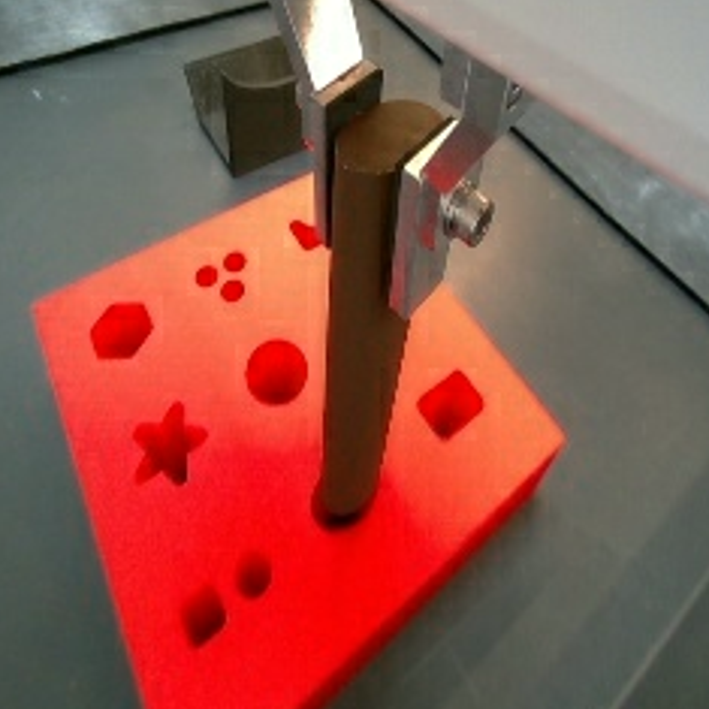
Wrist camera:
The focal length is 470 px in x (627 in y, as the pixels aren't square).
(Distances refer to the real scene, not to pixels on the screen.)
<question>Length of the straight line joining point column 197, row 339 and point column 79, row 508? Roughly is fine.</question>
<answer>Straight line: 0.10 m.</answer>
<question>closest to cam between point column 146, row 619 and point column 348, row 318?</question>
<answer>Point column 348, row 318.</answer>
<question>What distance is point column 79, row 508 from the camera at? Roughly is fine.</question>
<answer>Estimated at 0.27 m.</answer>
<question>If I'm looking through this camera, how far away is point column 92, row 553? Roughly is fine.</question>
<answer>Its depth is about 0.26 m.</answer>
<question>Distance of point column 653, row 638 from camera < 0.2 m? Reply YES or NO.</question>
<answer>NO</answer>
<question>How far is point column 520, row 408 from where the picture was taken? Roughly is fine.</question>
<answer>0.27 m.</answer>
<question>Kindly provide the distance between point column 653, row 638 and point column 348, row 318. Roughly is fine.</question>
<answer>My estimate is 0.24 m.</answer>
